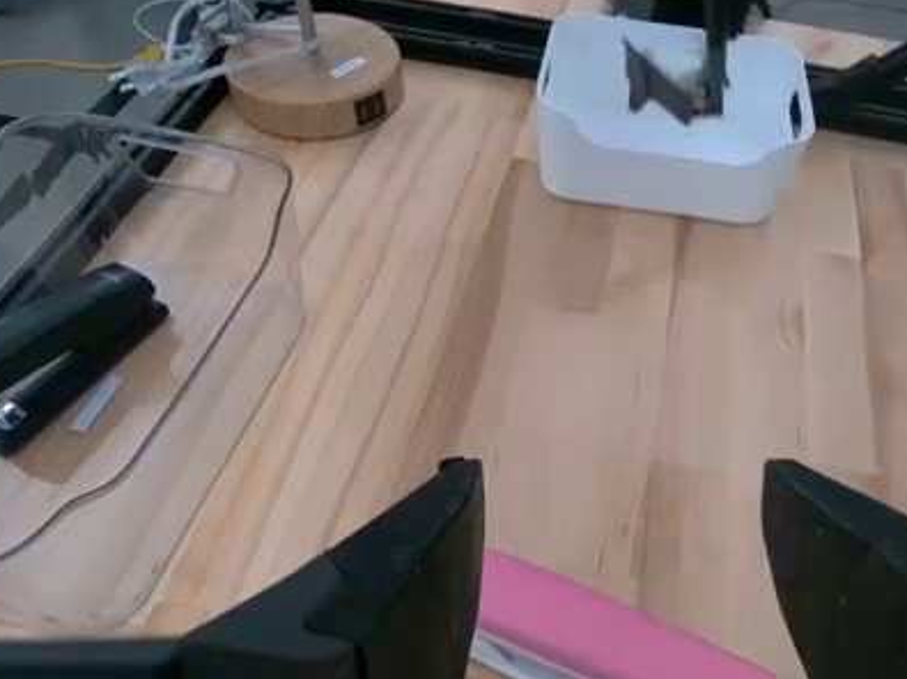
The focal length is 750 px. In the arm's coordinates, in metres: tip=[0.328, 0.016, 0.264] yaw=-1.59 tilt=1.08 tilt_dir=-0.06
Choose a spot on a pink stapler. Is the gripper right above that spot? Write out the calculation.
Pink stapler: at (588, 650)
Spot straight below the gripper: below the picture
Error right in the picture ≈ 0.017 m
Error up in the picture ≈ 0.055 m
Picture right, in the arm's axes = (cos(yaw), sin(yaw)) = (cos(-1.59), sin(-1.59)) = (-0.019, -1.000)
Picture up, in the arm's axes = (-sin(yaw), cos(yaw)) = (1.000, -0.019)
Move = error right × picture right + error up × picture up = 0.017 × (-0.019, -1.000) + 0.055 × (1.000, -0.019) = (0.055, -0.018) m
Target = tip + move = (0.328, 0.016) + (0.055, -0.018) = (0.383, -0.002) m
Length of the move = √(0.055² + (-0.018)²) = 0.058 m
Lined up (within 0.02 m)? 0.058 ≥ 0.02, so no
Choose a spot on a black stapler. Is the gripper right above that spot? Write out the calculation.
Black stapler: at (67, 336)
Spot straight below the gripper: below the picture
Error right in the picture ≈ -0.266 m
Error up in the picture ≈ 0.226 m
Picture right, in the arm's axes = (cos(yaw), sin(yaw)) = (cos(-1.59), sin(-1.59)) = (-0.019, -1.000)
Picture up, in the arm's axes = (-sin(yaw), cos(yaw)) = (1.000, -0.019)
Move = error right × picture right + error up × picture up = -0.266 × (-0.019, -1.000) + 0.226 × (1.000, -0.019) = (0.231, 0.262) m
Target = tip + move = (0.328, 0.016) + (0.231, 0.262) = (0.559, 0.278) m
Length of the move = √(0.231² + 0.262²) = 0.349 m
Lined up (within 0.02 m)? 0.349 ≥ 0.02, so no
